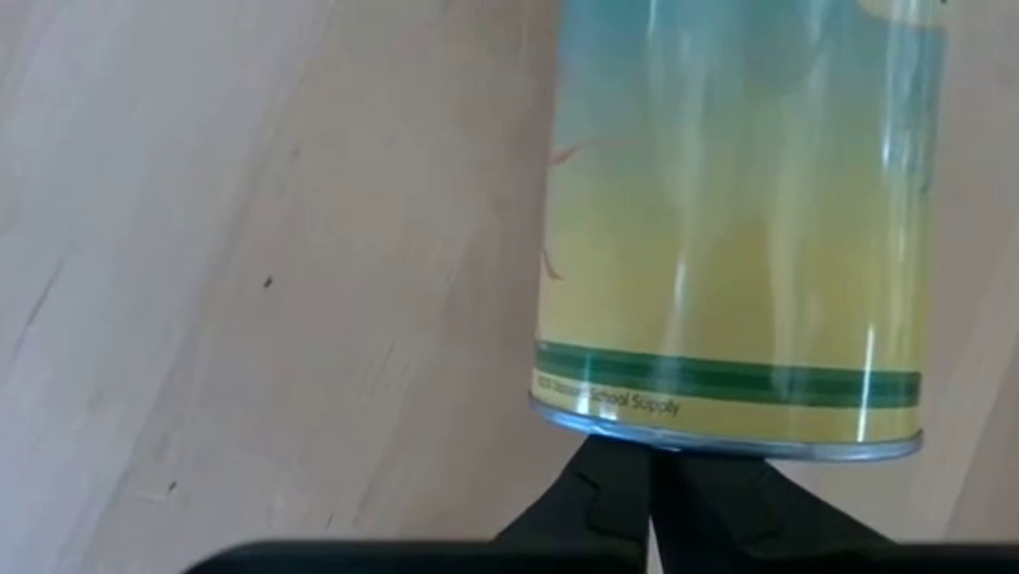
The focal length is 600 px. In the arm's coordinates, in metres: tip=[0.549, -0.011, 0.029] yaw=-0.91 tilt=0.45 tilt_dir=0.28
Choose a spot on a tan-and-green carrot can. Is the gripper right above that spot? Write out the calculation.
Tan-and-green carrot can: at (734, 284)
Going straight down, the gripper lands at: (605, 413)
Gap right in the picture: about 0.004 m
Gap up in the picture: about 0.022 m
Picture right, in the arm's axes = (cos(yaw), sin(yaw)) = (cos(-0.91), sin(-0.91)) = (0.614, -0.790)
Picture up, in the arm's axes = (-sin(yaw), cos(yaw)) = (0.790, 0.614)
Move = gap right * picture right + gap up * picture up = 0.004 * (0.614, -0.790) + 0.022 * (0.790, 0.614) = (0.020, 0.010) m
New position = tip + move = (0.549, -0.011) + (0.020, 0.010) = (0.569, -0.001) m
Length of the move = sqrt(0.020^2 + 0.010^2) = 0.022 m
Lined up (within 0.02 m)? 0.022 >= 0.02, so no
